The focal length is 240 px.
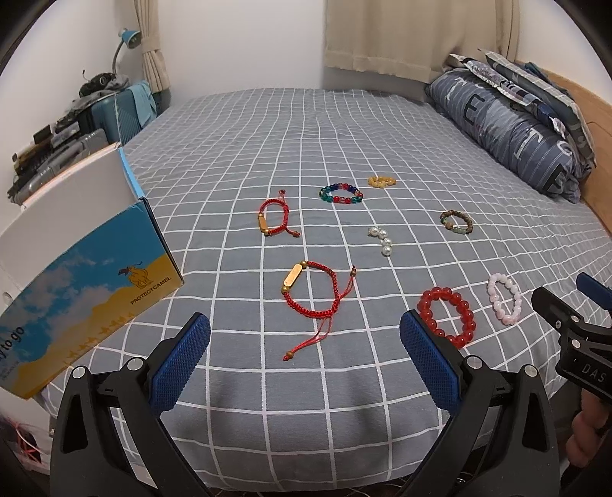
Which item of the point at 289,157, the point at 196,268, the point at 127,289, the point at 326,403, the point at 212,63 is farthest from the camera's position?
the point at 212,63

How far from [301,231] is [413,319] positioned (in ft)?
0.717

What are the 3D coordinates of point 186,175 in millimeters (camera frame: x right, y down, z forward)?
(-251, -160, 437)

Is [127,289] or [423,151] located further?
[423,151]

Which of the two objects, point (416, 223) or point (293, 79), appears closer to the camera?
point (416, 223)

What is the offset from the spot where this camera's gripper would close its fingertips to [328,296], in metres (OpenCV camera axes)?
(0.025, 0.012, 0.104)

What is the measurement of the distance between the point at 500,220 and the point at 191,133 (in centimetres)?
92.7

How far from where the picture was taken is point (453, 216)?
33.5 centimetres

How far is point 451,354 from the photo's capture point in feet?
0.221

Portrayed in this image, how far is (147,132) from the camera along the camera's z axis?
28.41 inches

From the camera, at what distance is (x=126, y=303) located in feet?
0.609

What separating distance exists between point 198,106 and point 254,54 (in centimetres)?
39.4

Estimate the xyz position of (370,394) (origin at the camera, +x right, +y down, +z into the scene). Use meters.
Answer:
(0.055, 0.118, 0.162)

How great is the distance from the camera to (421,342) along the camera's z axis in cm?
8.3

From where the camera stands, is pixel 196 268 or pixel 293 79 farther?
pixel 293 79

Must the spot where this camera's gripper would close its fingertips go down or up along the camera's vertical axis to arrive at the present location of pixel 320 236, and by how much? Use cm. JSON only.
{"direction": "up", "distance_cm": 5.3}

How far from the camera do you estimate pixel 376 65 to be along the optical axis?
0.806 meters

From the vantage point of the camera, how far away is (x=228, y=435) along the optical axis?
0.136m

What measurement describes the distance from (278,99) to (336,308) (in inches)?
39.09

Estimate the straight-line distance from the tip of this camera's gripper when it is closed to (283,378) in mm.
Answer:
85

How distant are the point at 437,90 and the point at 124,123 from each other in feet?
4.927

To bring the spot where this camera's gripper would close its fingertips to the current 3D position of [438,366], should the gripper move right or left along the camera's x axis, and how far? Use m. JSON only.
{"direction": "right", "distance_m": 0.048}

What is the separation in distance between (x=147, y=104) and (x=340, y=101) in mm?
939

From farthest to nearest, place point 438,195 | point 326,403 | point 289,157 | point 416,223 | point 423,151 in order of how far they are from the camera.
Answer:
point 423,151 > point 289,157 > point 438,195 > point 416,223 > point 326,403

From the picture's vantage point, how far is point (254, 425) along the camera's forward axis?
0.474 ft

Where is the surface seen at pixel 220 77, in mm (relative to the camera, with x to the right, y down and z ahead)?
(-431, -895, 917)

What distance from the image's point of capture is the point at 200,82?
916 mm
